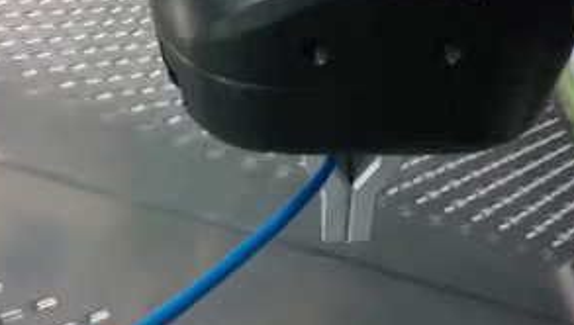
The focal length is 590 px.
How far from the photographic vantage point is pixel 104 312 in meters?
0.232

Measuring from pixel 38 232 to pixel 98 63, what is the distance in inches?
5.51

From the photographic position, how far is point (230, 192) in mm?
312

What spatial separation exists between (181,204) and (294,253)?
0.200 feet

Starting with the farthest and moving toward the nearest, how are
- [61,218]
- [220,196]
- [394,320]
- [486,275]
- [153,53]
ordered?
[153,53] → [486,275] → [220,196] → [394,320] → [61,218]

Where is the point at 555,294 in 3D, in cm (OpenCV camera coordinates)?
(15.7, 7.7, 34.2)

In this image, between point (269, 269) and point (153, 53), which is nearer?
point (269, 269)

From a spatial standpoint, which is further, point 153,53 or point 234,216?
point 153,53

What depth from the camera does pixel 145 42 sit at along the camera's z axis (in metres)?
0.397

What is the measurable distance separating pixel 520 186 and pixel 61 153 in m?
0.308

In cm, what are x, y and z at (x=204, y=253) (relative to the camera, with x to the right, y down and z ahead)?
(-3.8, 4.2, 27.4)

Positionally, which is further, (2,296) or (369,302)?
(369,302)

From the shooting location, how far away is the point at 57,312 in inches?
8.88

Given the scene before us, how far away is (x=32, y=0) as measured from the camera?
1.264 ft

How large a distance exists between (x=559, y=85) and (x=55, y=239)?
0.540 metres

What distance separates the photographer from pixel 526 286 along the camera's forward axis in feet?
1.113

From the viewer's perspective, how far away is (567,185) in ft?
1.487

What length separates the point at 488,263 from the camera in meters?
0.343

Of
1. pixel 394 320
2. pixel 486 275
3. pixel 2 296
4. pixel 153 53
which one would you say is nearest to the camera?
pixel 2 296

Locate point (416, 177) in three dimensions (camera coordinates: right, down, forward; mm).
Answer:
(85, 10, 387)

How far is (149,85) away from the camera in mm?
361

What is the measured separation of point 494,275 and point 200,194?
0.173 m

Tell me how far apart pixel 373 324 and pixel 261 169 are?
0.109m
